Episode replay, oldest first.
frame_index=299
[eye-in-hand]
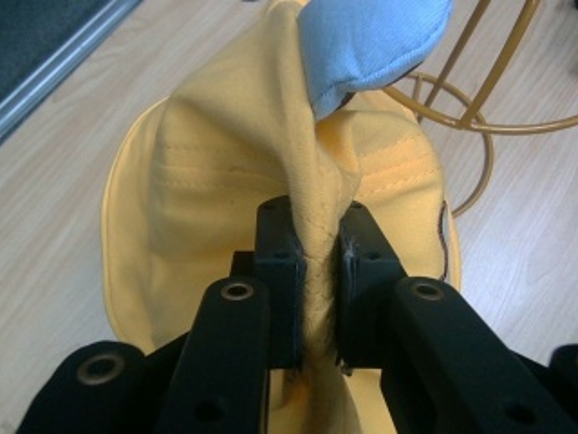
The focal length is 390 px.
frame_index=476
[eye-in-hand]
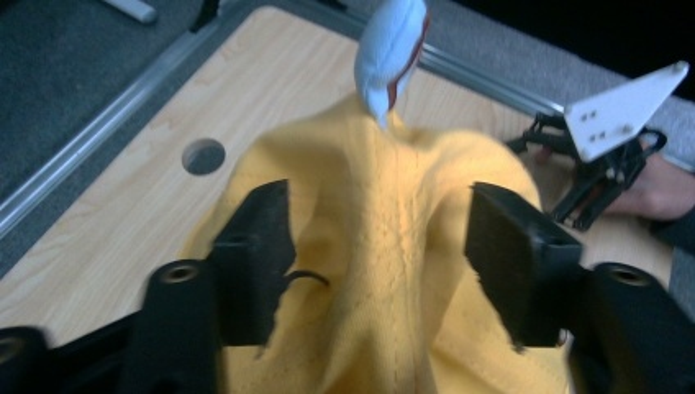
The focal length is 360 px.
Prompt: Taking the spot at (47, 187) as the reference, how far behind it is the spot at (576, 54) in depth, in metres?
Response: Around 0.155 m.

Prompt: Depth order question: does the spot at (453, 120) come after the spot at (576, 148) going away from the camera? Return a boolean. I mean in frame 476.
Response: True

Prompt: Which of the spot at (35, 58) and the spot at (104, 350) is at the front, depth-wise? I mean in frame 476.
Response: The spot at (104, 350).

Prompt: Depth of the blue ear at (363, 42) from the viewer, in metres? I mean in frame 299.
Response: Around 0.083 m.

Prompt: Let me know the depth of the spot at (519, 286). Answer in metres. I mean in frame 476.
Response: Around 0.079 m.

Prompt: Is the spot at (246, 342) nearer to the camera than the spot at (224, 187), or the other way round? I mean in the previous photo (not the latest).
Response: The spot at (246, 342).

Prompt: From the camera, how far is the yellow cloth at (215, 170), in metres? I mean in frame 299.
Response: Around 0.132 m.

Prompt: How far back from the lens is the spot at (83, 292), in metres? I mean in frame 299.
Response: Around 0.338 m.

